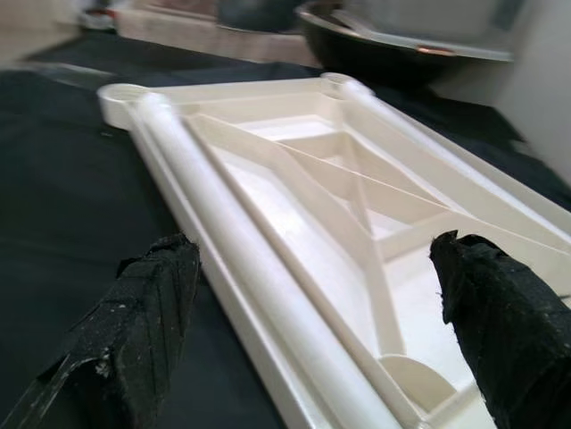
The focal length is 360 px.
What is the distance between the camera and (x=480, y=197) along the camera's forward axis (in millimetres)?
361

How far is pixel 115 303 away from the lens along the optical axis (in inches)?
2.68

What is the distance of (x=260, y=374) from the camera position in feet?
0.693

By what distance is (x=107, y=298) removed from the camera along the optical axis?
69 mm

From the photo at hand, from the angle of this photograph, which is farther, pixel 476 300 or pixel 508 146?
pixel 508 146

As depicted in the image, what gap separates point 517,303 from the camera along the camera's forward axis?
6.9cm

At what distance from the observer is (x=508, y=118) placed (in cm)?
64.2

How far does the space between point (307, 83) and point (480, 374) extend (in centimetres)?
49.7

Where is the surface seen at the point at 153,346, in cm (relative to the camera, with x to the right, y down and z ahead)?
(-2.6, 2.6, 7.1)

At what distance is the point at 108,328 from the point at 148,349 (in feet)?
0.035

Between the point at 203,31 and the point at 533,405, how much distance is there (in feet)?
3.273

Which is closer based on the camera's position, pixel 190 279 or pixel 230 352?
pixel 190 279

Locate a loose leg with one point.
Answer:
(242, 258)

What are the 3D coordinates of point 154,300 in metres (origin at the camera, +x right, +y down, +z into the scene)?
(-0.027, 0.018, 0.074)

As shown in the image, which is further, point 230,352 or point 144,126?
point 144,126

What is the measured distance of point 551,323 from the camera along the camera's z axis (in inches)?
2.46

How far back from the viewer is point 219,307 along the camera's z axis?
0.818 feet

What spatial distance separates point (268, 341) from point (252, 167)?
0.199m
